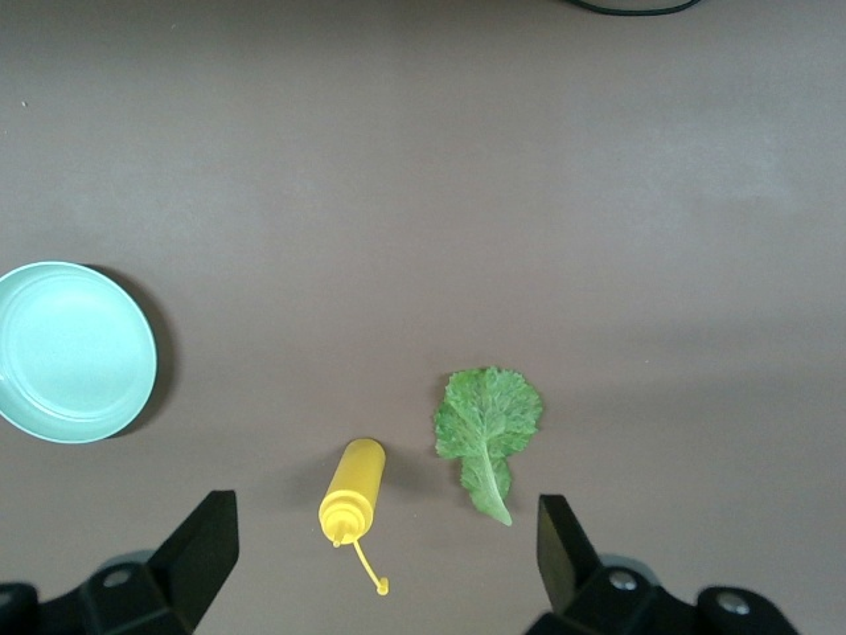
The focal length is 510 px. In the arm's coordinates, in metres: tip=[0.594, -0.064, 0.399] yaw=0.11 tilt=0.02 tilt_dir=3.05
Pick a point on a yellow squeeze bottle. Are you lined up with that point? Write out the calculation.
Yellow squeeze bottle: pixel (348, 506)
Where the gripper would land: (418, 333)
Offset right in the picture ≈ -0.059 m
Offset up in the picture ≈ -0.126 m
Picture right, in the arm's axes = (cos(yaw), sin(yaw)) = (cos(0.11), sin(0.11)) = (0.994, 0.110)
Picture up, in the arm's axes = (-sin(yaw), cos(yaw)) = (-0.110, 0.994)
Move = offset right × picture right + offset up × picture up = -0.059 × (0.994, 0.110) + (-0.126) × (-0.110, 0.994) = (-0.045, -0.132) m
New position = tip + move = (0.594, -0.064) + (-0.045, -0.132) = (0.549, -0.196) m
Distance to move = √((-0.045)² + (-0.132)²) = 0.139 m
Lined up (within 0.02 m)? 0.139 ≥ 0.02, so no
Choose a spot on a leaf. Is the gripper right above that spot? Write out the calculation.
Leaf: pixel (489, 413)
Where the gripper would land: (418, 333)
Offset right in the picture ≈ 0.075 m
Offset up in the picture ≈ -0.085 m
Picture right, in the arm's axes = (cos(yaw), sin(yaw)) = (cos(0.11), sin(0.11)) = (0.994, 0.110)
Picture up, in the arm's axes = (-sin(yaw), cos(yaw)) = (-0.110, 0.994)
Move = offset right × picture right + offset up × picture up = 0.075 × (0.994, 0.110) + (-0.085) × (-0.110, 0.994) = (0.084, -0.076) m
New position = tip + move = (0.594, -0.064) + (0.084, -0.076) = (0.678, -0.140) m
Distance to move = √(0.084² + (-0.076)²) = 0.113 m
Lined up (within 0.02 m)? 0.113 ≥ 0.02, so no
